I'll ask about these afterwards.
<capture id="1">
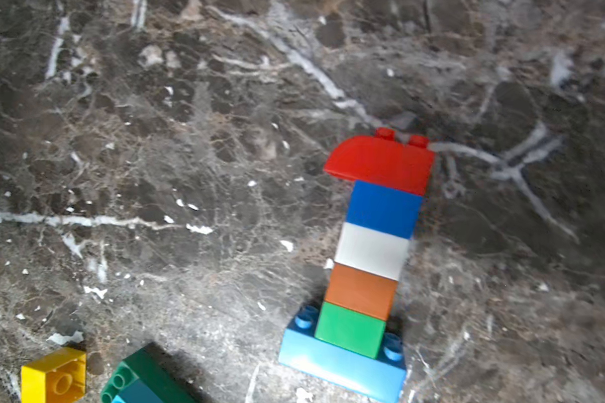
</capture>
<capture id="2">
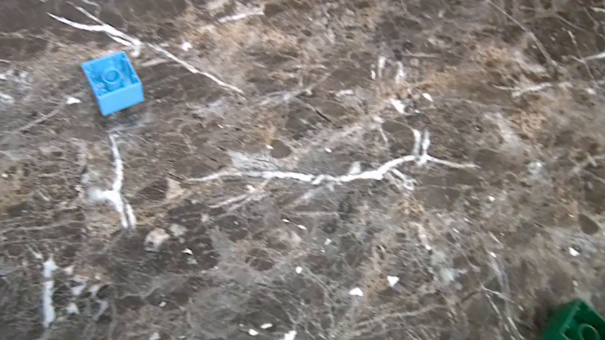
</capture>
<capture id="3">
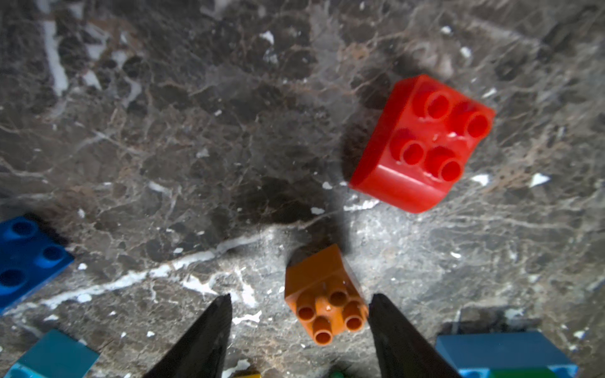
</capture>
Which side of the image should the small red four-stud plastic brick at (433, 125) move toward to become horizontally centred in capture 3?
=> left
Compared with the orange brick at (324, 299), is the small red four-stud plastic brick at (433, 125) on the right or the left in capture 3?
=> right
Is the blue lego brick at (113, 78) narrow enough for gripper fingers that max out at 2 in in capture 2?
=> Yes.
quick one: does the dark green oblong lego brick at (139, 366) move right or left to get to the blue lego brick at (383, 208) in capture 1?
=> right
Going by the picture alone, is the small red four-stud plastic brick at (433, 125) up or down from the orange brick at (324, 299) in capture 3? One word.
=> up
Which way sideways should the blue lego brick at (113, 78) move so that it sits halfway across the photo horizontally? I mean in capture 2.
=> right
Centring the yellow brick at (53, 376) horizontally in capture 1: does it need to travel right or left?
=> right
